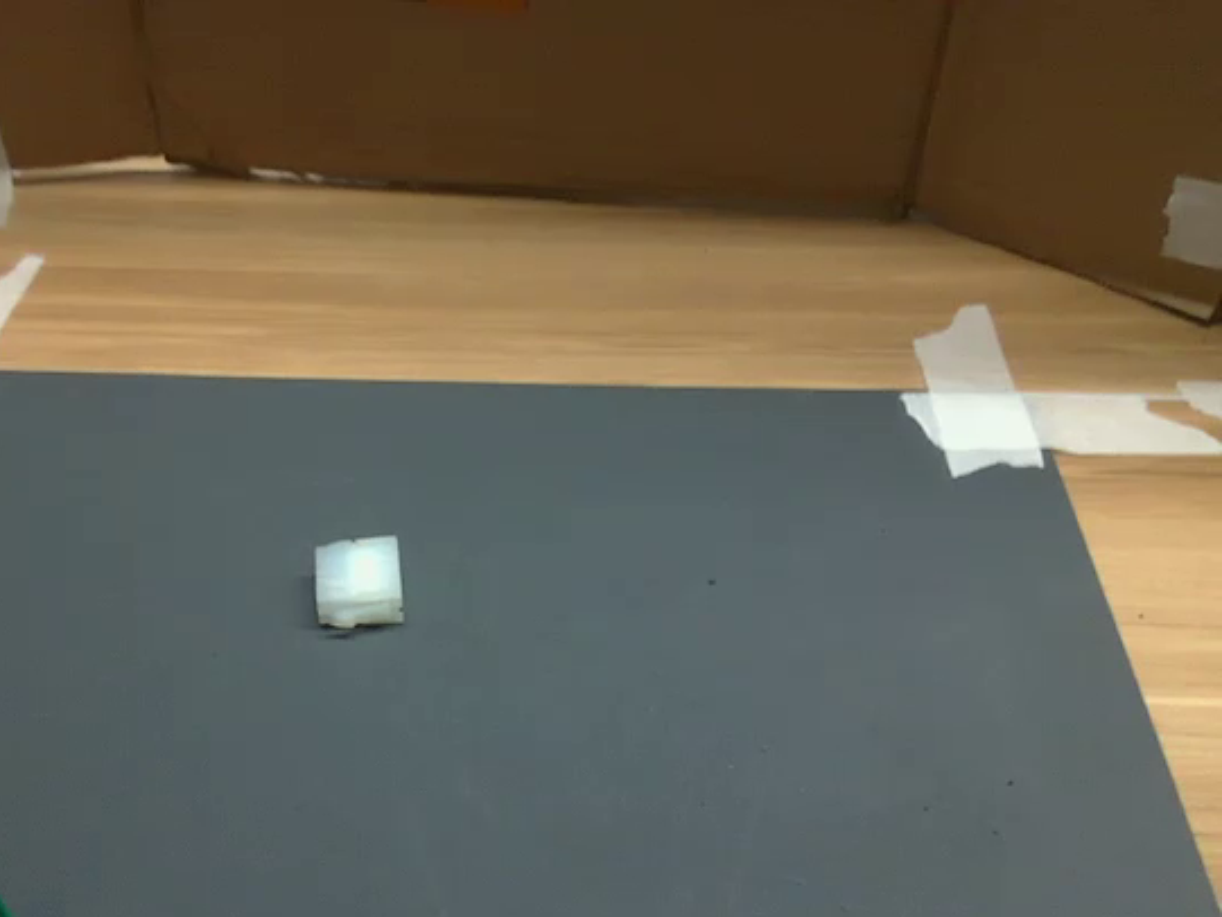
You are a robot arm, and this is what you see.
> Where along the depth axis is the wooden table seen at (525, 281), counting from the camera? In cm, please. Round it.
Close to 53 cm.
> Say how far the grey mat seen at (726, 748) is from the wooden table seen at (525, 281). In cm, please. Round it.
~24 cm
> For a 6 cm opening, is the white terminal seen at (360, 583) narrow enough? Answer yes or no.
yes
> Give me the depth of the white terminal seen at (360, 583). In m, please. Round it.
0.39 m, roughly.
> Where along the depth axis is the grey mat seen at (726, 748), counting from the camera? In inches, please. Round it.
Roughly 14 in from the viewpoint.
